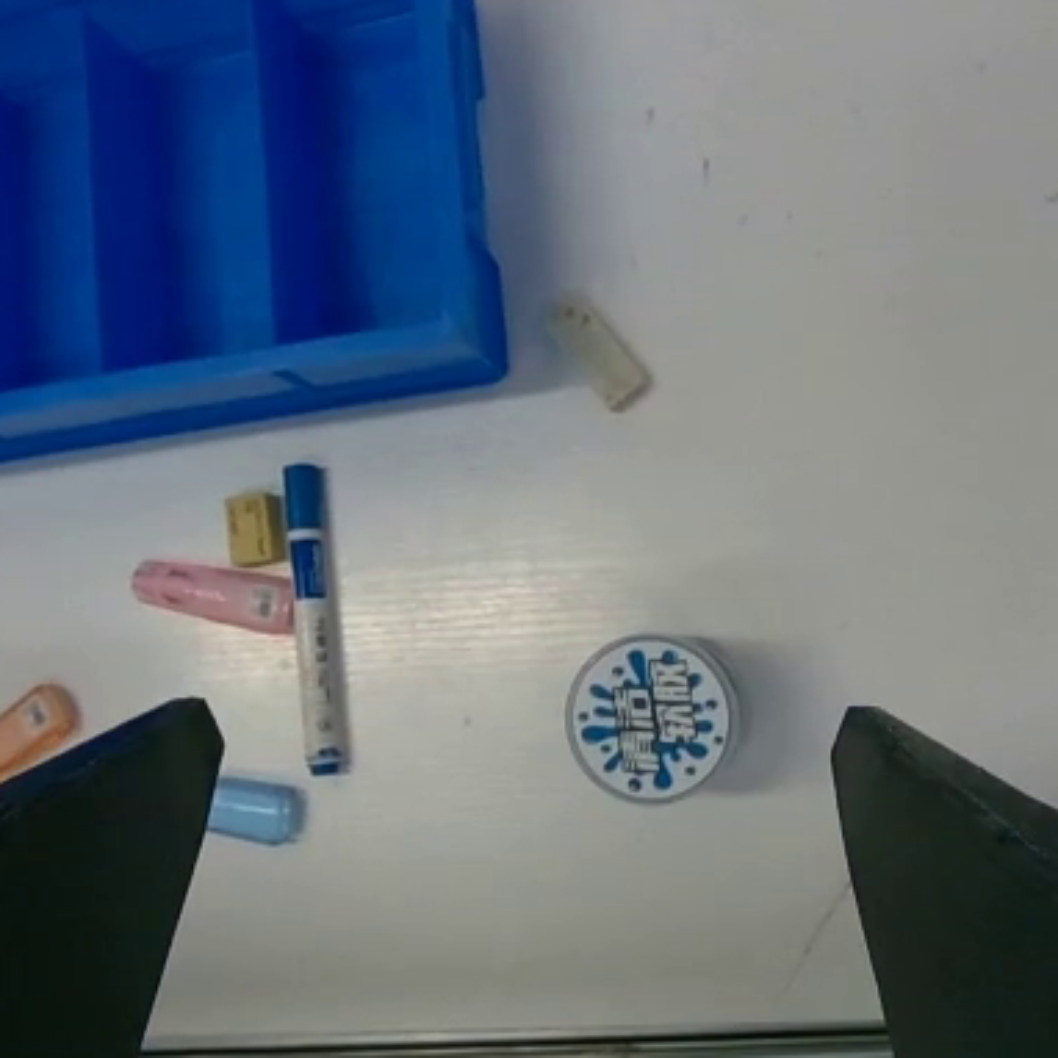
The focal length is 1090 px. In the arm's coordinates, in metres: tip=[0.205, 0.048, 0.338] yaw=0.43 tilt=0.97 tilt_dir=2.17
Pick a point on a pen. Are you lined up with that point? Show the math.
Pen: pixel (306, 486)
Where the gripper would land if it went straight down: (718, 698)
Error right in the image ≈ -0.195 m
Error up in the image ≈ 0.095 m
Image right, in the arm's axes = (cos(yaw), sin(yaw)) = (cos(0.43), sin(0.43)) = (0.909, 0.417)
Image up, in the arm's axes = (-sin(yaw), cos(yaw)) = (-0.417, 0.909)
Move = error right × image right + error up × image up = -0.195 × (0.909, 0.417) + 0.095 × (-0.417, 0.909) = (-0.217, 0.005) m
Target = tip + move = (0.205, 0.048) + (-0.217, 0.005) = (-0.012, 0.053) m
Length of the move = √((-0.217)² + 0.005²) = 0.217 m
Lined up (within 0.02 m)? 0.217 ≥ 0.02, so no
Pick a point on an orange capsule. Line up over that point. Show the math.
Orange capsule: pixel (42, 721)
Where the gripper would land if it went straight down: (718, 698)
Error right in the image ≈ -0.330 m
Error up in the image ≈ -0.016 m
Image right, in the arm's axes = (cos(yaw), sin(yaw)) = (cos(0.43), sin(0.43)) = (0.909, 0.417)
Image up, in the arm's axes = (-sin(yaw), cos(yaw)) = (-0.417, 0.909)
Move = error right × image right + error up × image up = -0.330 × (0.909, 0.417) + (-0.016) × (-0.417, 0.909) = (-0.293, -0.152) m
Target = tip + move = (0.205, 0.048) + (-0.293, -0.152) = (-0.088, -0.104) m
Length of the move = √((-0.293)² + (-0.152)²) = 0.330 m
Lined up before moving (within 0.02 m)? 0.330 ≥ 0.02, so no
